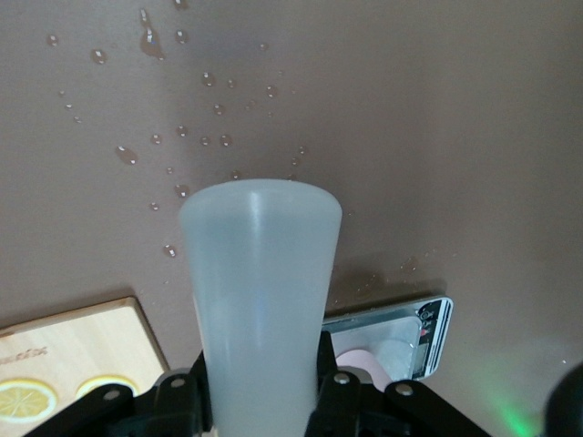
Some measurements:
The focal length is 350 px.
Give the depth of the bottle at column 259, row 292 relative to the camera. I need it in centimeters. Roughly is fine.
12

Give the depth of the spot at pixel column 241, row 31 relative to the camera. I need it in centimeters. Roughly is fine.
26

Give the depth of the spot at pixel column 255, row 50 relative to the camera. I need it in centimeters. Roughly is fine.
27

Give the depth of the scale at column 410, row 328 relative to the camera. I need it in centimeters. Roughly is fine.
41

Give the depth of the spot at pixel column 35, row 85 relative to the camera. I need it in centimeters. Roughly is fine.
24

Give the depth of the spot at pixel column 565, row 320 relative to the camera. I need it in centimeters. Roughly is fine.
56

